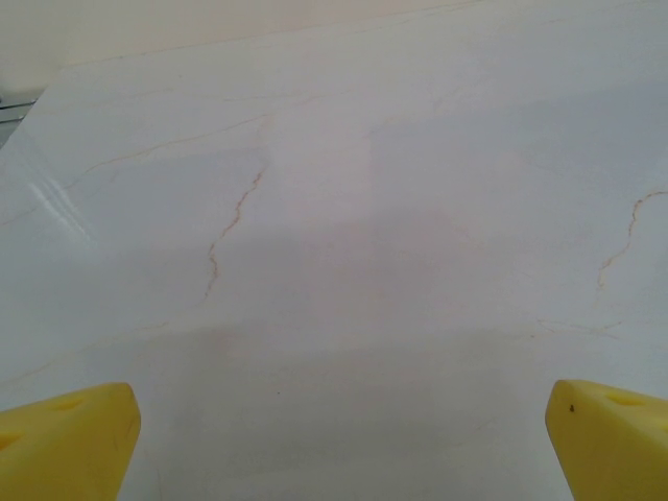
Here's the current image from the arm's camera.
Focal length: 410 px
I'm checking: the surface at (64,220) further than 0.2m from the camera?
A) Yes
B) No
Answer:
A
